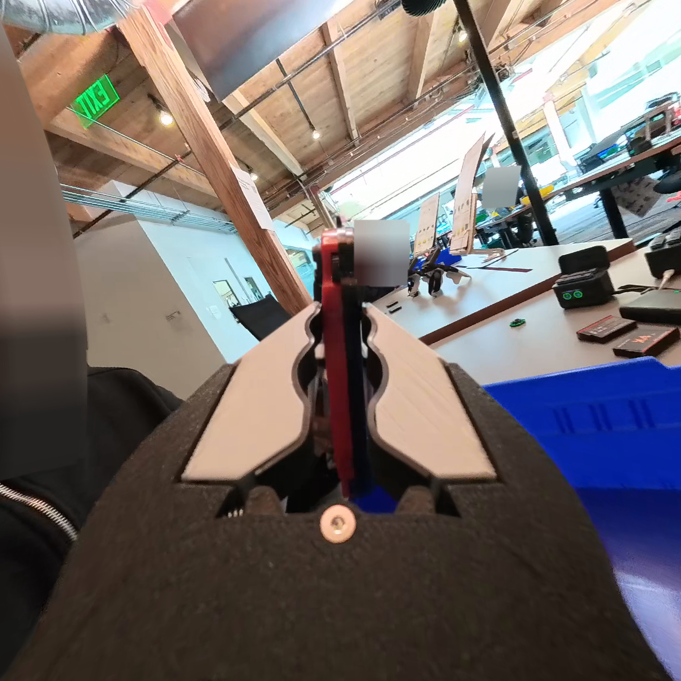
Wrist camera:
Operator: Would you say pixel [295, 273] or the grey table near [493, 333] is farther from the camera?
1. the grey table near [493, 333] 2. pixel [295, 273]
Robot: 2
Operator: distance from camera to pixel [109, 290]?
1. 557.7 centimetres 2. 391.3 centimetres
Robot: 2
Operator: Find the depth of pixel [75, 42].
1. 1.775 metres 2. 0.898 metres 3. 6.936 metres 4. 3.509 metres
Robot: 1
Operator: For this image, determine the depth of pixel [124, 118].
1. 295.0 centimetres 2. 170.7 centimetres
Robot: 1
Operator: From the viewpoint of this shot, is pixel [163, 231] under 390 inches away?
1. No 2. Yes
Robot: 2
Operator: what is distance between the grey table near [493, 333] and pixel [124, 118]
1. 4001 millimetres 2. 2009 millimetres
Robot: 1
